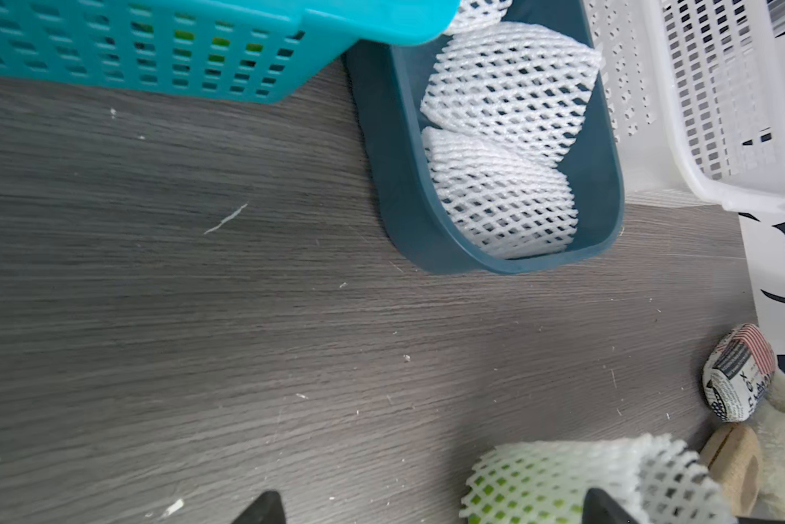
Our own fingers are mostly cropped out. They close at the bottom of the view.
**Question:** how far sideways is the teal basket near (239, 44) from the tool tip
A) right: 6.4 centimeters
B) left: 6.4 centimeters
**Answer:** B

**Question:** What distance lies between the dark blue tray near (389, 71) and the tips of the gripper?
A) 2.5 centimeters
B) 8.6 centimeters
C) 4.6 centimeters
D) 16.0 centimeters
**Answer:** D

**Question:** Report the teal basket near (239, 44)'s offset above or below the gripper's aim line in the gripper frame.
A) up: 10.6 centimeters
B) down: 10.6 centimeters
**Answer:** A

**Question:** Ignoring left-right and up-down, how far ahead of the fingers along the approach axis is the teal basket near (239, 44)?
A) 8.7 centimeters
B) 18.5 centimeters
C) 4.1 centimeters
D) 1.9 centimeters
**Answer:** A

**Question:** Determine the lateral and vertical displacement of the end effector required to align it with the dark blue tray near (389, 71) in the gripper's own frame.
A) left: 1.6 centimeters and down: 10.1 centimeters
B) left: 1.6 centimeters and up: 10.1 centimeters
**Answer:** B

